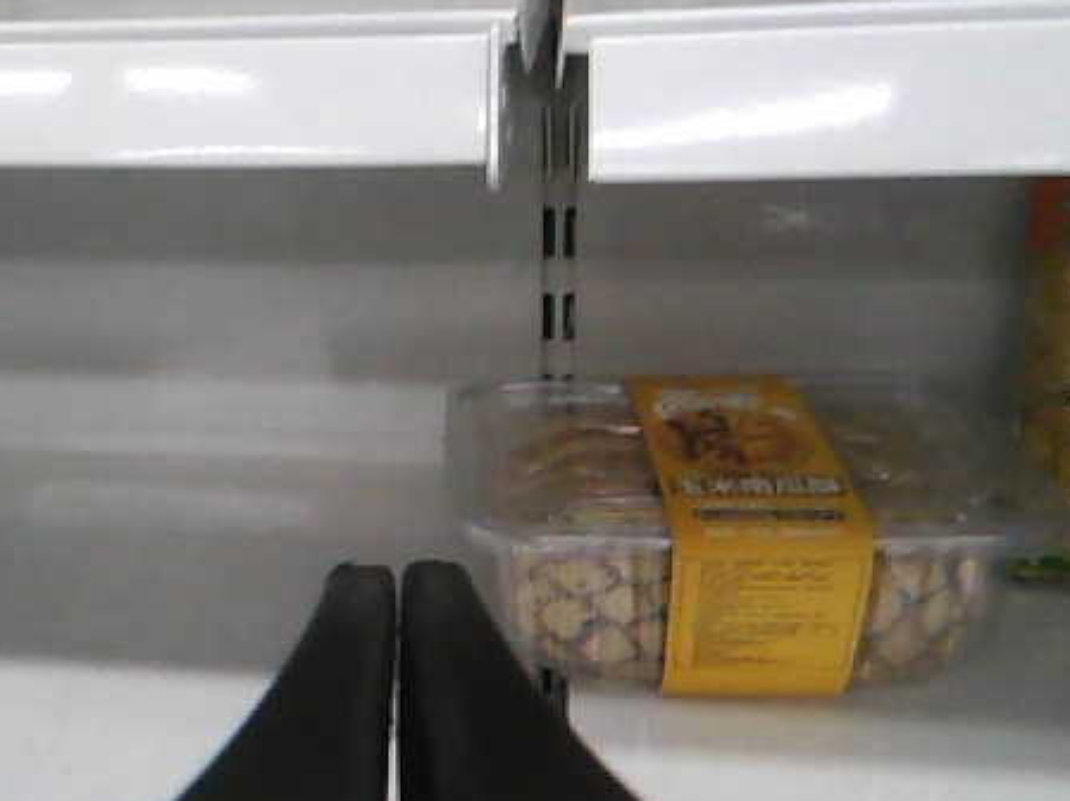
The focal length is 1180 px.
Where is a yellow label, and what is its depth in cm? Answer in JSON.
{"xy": [742, 535], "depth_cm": 43.7}
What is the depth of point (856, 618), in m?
0.450
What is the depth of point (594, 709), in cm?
48.4
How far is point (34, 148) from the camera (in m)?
0.271
